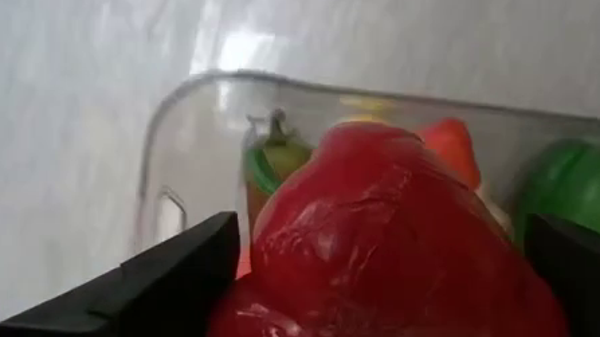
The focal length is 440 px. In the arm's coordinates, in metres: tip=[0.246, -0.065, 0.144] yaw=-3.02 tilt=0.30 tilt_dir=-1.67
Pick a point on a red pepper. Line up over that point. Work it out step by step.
Red pepper: pixel (379, 275)
Where the gripper would land: (384, 234)
Error right in the image ≈ -0.006 m
Error up in the image ≈ 0.002 m
Image right, in the arm's axes = (cos(yaw), sin(yaw)) = (cos(-3.02), sin(-3.02)) = (-0.993, -0.121)
Image up, in the arm's axes = (-sin(yaw), cos(yaw)) = (0.121, -0.993)
Move = error right × image right + error up × image up = -0.006 × (-0.993, -0.121) + 0.002 × (0.121, -0.993) = (0.006, -0.001) m
New position = tip + move = (0.246, -0.065) + (0.006, -0.001) = (0.252, -0.066) m
Distance to move = √(0.006² + (-0.001)²) = 0.006 m
Lined up already (within 0.02 m)? 0.006 < 0.02, so yes
